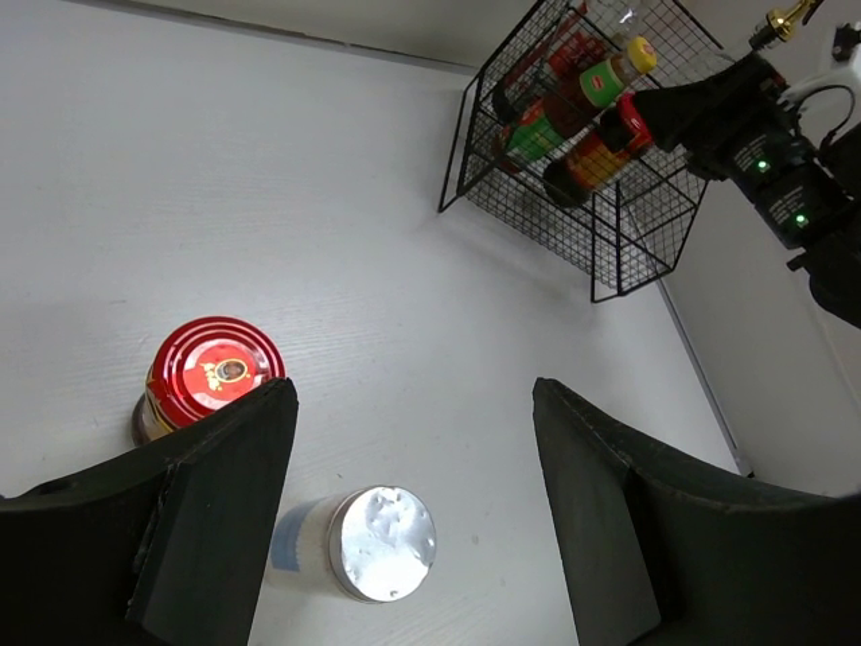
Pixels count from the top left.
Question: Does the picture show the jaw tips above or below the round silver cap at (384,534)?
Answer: above

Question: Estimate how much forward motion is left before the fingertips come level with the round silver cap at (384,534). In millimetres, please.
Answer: 6

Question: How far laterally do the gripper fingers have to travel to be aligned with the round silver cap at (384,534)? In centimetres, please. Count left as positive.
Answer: +2

